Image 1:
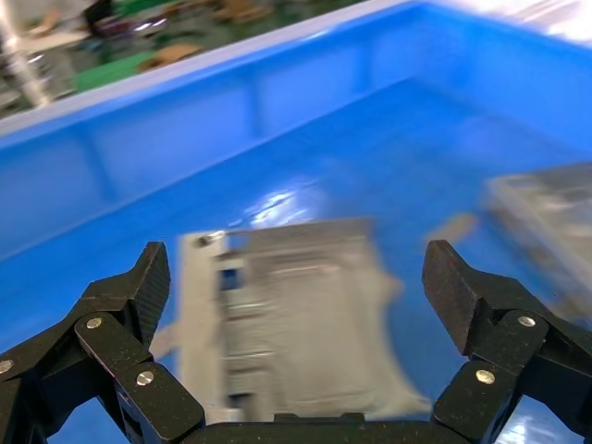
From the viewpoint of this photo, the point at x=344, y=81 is 38 centimeters away.
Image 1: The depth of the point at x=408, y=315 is 24 centimeters.
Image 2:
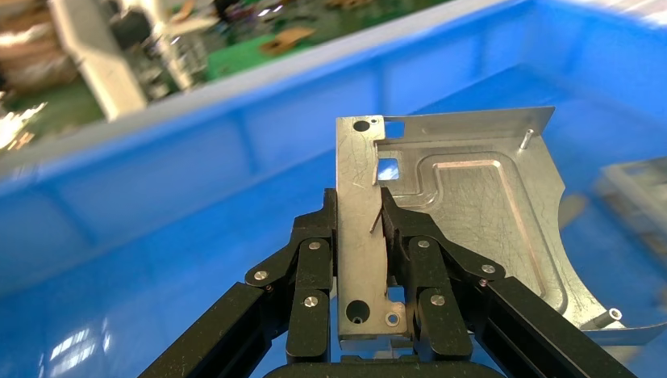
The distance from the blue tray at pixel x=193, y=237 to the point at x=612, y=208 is 31 centimeters.
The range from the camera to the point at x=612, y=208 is 25 centimeters.
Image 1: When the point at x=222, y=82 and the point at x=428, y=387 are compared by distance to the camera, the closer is the point at x=428, y=387.
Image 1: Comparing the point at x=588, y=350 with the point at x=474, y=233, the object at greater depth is the point at x=474, y=233.
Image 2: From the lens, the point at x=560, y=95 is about 35 centimeters away.
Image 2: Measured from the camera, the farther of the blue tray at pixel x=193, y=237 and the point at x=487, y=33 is the point at x=487, y=33.
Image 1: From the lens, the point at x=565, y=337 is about 10 centimeters away.
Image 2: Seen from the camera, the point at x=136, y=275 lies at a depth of 26 centimeters.
